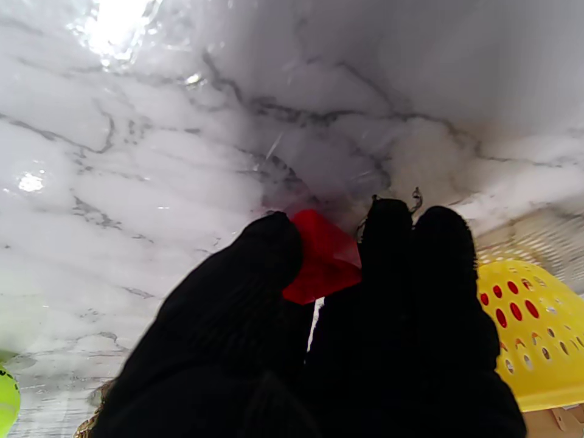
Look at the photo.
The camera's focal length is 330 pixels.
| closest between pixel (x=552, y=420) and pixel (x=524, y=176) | pixel (x=524, y=176) |
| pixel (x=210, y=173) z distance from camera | 11 cm |
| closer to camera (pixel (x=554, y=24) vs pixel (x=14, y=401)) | pixel (x=554, y=24) |
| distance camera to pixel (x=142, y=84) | 8 cm |
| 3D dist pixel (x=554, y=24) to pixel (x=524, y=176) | 6 cm |
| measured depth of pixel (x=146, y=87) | 8 cm |
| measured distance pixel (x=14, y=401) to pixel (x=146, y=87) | 26 cm |
